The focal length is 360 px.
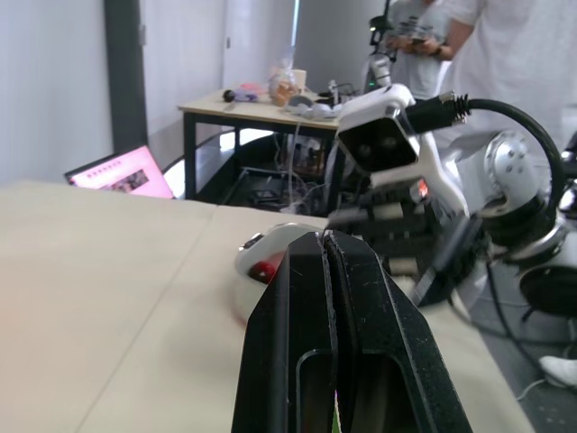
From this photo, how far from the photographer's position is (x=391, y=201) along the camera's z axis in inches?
8.66

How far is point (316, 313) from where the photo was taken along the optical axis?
0.064 m

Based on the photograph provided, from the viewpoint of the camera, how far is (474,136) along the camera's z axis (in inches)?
11.27

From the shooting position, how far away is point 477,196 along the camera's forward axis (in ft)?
0.904

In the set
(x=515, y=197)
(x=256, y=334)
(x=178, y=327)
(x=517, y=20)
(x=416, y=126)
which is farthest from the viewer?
(x=517, y=20)

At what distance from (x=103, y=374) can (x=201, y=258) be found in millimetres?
214

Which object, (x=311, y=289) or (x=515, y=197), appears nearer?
(x=311, y=289)

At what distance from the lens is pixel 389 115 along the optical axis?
0.630 ft

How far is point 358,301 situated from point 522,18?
1111 millimetres

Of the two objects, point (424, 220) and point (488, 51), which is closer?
point (424, 220)

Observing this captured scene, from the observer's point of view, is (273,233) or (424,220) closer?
(424,220)

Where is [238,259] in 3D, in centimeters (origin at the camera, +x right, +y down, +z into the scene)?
(-5.8, 4.8, 38.8)

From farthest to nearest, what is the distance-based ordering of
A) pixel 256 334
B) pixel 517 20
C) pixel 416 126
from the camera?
pixel 517 20 > pixel 416 126 > pixel 256 334

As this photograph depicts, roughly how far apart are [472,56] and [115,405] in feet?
3.491

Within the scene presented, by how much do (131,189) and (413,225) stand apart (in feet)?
2.941

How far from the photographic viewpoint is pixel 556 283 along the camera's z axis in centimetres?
30.1

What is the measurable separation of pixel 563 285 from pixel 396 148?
0.217 meters

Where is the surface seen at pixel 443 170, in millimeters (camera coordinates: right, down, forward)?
(93, -27, 216)

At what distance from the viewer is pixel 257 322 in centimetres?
6.5

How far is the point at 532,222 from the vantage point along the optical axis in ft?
0.952

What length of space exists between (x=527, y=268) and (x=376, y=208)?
18.4 cm

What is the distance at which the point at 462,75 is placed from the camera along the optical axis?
0.945 m

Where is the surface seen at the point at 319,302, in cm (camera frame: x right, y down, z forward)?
(0.5, 1.6, 6.6)
